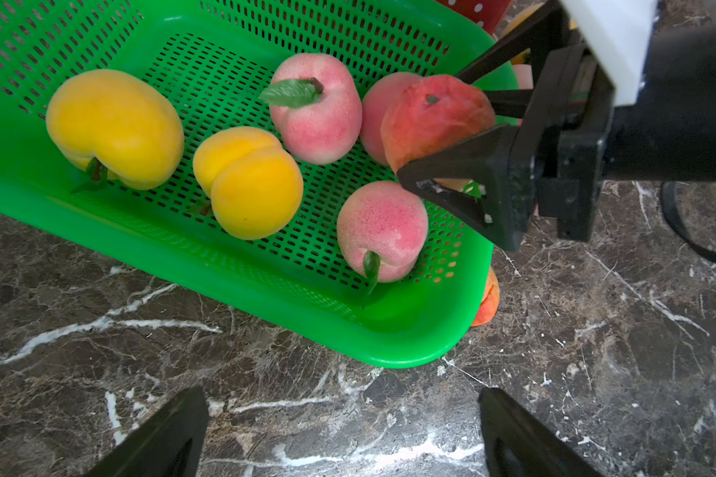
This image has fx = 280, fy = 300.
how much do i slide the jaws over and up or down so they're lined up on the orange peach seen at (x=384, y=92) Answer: Right by 1.4 inches, up by 3.3 inches
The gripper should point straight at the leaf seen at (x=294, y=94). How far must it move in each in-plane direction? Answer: Left by 1.4 inches, up by 3.3 inches
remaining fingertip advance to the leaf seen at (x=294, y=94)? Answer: 6.9 inches
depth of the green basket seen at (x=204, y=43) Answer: 11.6 inches
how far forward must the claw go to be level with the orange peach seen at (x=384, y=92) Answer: 8.0 inches
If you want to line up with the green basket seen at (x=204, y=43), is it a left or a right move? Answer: Left
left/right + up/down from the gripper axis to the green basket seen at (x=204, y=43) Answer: Left by 5.5 inches, up by 5.0 inches
